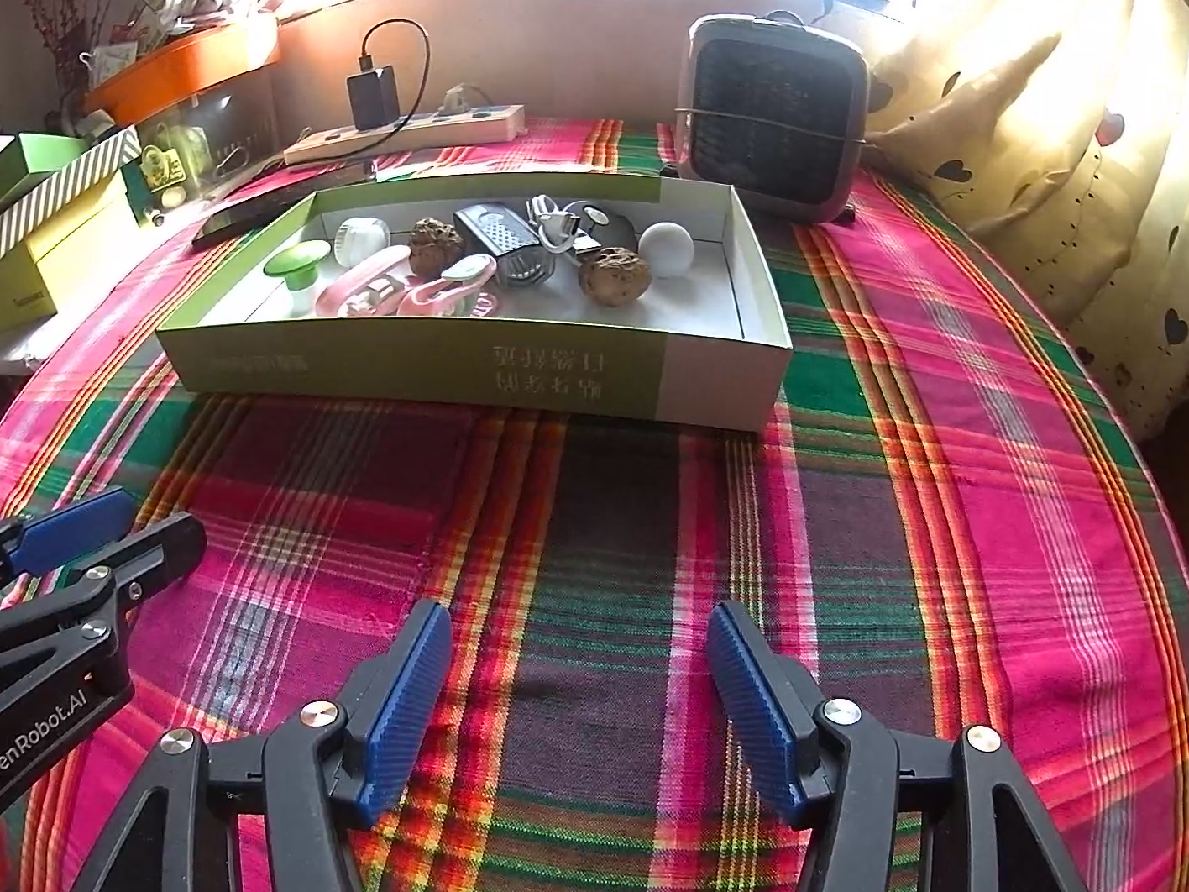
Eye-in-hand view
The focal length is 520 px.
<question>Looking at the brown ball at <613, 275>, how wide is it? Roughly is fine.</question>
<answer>3cm</answer>
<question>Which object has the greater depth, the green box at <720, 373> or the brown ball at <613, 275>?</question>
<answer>the brown ball</answer>
